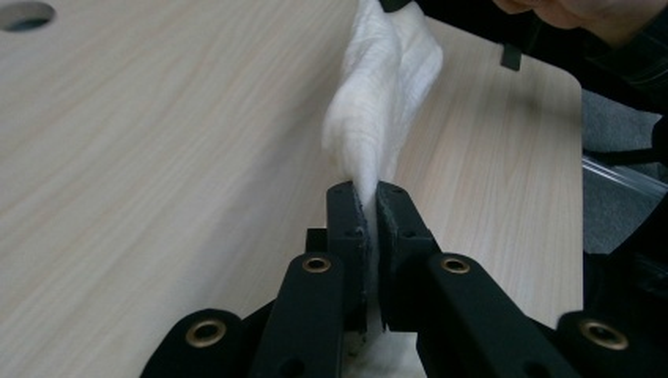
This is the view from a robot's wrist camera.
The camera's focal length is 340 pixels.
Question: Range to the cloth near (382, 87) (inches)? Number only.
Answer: 5.2

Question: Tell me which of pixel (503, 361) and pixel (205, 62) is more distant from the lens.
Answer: pixel (205, 62)

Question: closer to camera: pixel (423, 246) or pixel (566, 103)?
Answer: pixel (423, 246)

